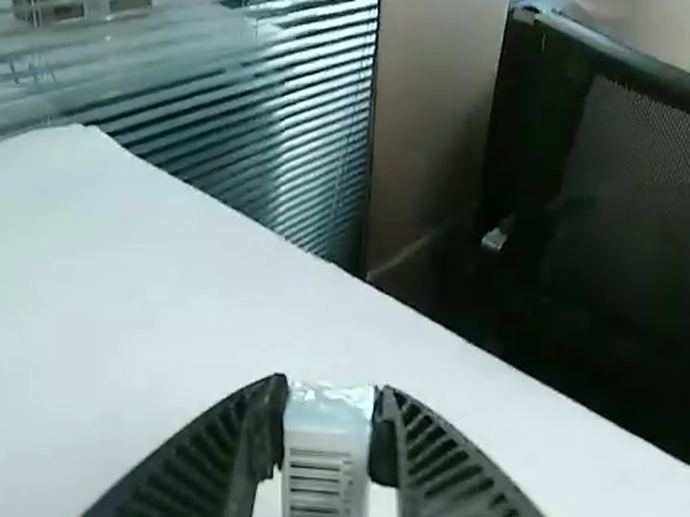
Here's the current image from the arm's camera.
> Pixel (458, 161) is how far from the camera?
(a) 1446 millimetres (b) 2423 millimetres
(a)
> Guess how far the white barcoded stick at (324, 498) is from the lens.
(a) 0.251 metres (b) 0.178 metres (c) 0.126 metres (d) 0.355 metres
(c)
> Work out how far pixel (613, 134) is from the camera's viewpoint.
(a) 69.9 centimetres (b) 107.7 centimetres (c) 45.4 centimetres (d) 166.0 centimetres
(a)
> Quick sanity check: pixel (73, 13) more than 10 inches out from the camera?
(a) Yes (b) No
(a)
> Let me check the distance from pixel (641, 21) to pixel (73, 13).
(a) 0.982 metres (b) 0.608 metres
(b)
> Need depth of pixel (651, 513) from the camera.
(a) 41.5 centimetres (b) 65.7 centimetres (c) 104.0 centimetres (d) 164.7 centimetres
(a)
